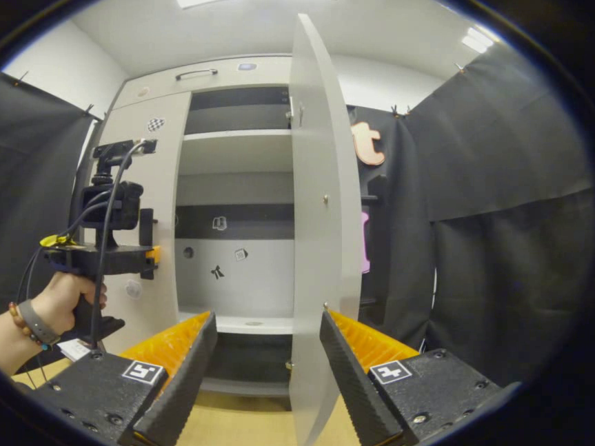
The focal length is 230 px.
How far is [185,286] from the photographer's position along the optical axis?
27.1 centimetres

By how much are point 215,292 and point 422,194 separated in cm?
43.9

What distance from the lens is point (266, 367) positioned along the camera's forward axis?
0.23 meters

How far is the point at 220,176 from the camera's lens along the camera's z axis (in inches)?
11.13

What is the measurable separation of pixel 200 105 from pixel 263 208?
17.0 cm

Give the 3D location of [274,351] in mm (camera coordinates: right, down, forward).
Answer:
(-23, 181, 229)

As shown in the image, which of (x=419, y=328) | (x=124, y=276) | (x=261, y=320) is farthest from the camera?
(x=419, y=328)

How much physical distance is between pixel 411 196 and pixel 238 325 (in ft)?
1.34

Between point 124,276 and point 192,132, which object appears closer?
point 124,276

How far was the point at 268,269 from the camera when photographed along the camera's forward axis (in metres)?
0.29

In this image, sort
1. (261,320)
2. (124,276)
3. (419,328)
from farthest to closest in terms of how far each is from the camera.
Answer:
(419,328) → (261,320) → (124,276)

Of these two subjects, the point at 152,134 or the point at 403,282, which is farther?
the point at 403,282

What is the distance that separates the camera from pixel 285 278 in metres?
0.29

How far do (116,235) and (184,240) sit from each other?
0.14 metres

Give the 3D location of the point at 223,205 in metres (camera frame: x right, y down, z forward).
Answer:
(-0.100, -0.027, 0.288)

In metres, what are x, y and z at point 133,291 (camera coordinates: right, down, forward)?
(-0.134, 0.065, 0.137)

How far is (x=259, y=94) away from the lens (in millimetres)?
192

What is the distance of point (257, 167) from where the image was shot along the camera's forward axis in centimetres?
26.7

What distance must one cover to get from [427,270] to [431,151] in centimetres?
28.0

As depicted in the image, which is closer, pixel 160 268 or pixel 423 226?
pixel 160 268

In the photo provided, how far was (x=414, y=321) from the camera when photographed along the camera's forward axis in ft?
1.26

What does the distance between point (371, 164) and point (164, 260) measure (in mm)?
413

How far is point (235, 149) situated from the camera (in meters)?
0.21
